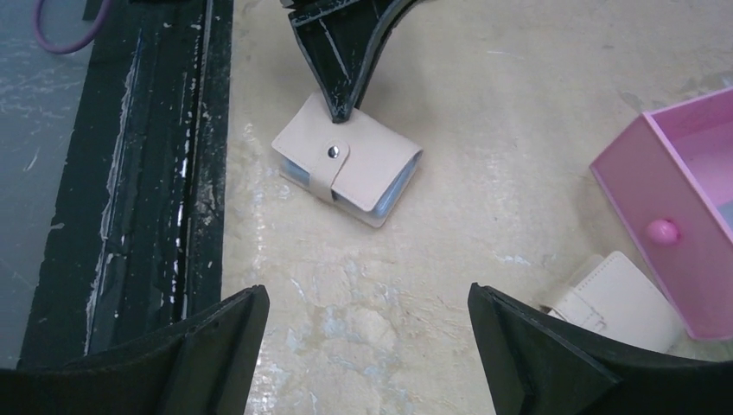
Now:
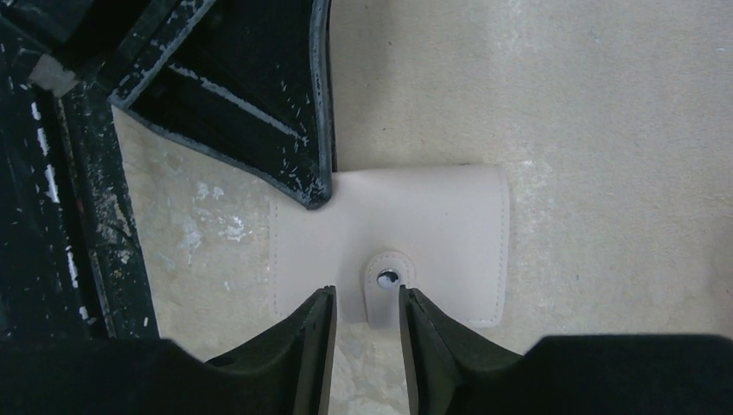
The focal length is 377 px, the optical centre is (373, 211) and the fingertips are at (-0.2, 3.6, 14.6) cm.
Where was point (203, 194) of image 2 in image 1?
[268, 174]
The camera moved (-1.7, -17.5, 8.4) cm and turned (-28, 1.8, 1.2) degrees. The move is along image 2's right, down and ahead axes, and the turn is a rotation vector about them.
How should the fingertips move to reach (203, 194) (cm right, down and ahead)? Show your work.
Match in image 1: (268, 174)
Lens distortion: small
Corrected for the turn = (268, 174) rotated by (28, -1.8, -1.2) degrees = (230, -38)
Parallax in y = -38 - 194 = -232 px
Pixels from centre = -38 - 211 = -249 px
Depth = (focal length * move down - pixels from centre * move ahead) / parallax = (377 * (-17.5) - (-249) * 8.4) / (-232) = (-6597.5 - (-2091.6)) / (-232) = -4505.9 / (-232) = 19.4 cm
Right of the camera = (x - centre x) * depth / focal length = (203 - 373) * 19.4 / 377 = -8.7 cm
Down from the camera = (y - centre y) * depth / focal length = (194 - 211) * 19.4 / 377 = -0.9 cm
Offset = (right, down, depth) - fingertips = (-8.7, -0.9, 19.4) - (-0.2, 3.6, 14.6) = (-8.5, -4.5, 4.8) cm
Between the fingers? no
